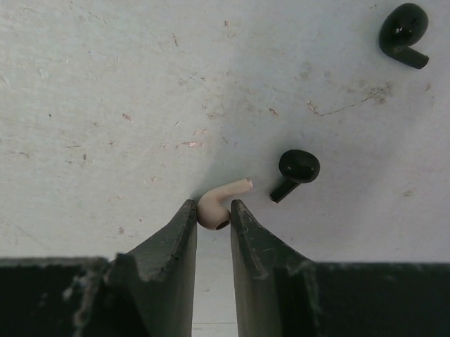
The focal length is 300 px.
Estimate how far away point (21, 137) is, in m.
0.120
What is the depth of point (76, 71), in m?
0.111
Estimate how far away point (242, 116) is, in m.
0.132
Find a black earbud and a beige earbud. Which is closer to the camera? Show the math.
Black earbud: pixel (405, 24), depth: about 11.4 cm
Beige earbud: pixel (212, 212), depth: about 15.0 cm
Comparison: 11.4 < 15.0
Closer: black earbud
